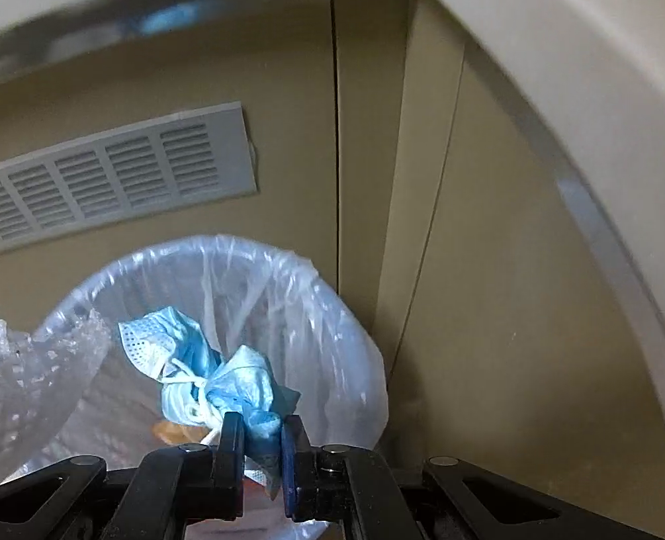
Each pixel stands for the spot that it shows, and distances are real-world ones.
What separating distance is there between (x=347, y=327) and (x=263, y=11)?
197 millimetres

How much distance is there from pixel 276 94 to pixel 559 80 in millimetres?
209

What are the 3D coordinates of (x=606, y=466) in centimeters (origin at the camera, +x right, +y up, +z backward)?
(9.9, -6.5, -14.5)

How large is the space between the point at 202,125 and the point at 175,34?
6.8 centimetres

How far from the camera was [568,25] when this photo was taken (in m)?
0.103

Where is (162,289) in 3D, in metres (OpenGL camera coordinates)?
(-0.131, -0.014, -0.368)

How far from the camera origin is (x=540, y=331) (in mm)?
192

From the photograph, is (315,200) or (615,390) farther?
(315,200)

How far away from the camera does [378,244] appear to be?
1.447 feet

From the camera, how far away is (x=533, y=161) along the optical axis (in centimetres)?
17.4

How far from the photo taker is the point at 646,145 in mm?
89

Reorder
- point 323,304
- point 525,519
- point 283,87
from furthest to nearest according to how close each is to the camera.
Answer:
point 323,304, point 283,87, point 525,519

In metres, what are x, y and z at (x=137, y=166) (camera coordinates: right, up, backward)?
(-0.128, 0.071, -0.309)

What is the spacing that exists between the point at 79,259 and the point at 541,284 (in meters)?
0.341

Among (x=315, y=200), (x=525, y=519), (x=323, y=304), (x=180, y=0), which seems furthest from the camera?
(x=315, y=200)

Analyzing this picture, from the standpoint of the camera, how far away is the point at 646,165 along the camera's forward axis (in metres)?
0.091

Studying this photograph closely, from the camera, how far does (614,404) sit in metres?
0.139

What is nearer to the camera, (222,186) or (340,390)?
(340,390)

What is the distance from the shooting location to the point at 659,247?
92mm

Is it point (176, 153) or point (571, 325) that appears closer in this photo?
point (571, 325)

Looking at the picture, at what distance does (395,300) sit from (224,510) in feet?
1.195

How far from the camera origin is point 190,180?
331mm

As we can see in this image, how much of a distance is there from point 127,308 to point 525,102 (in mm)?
314
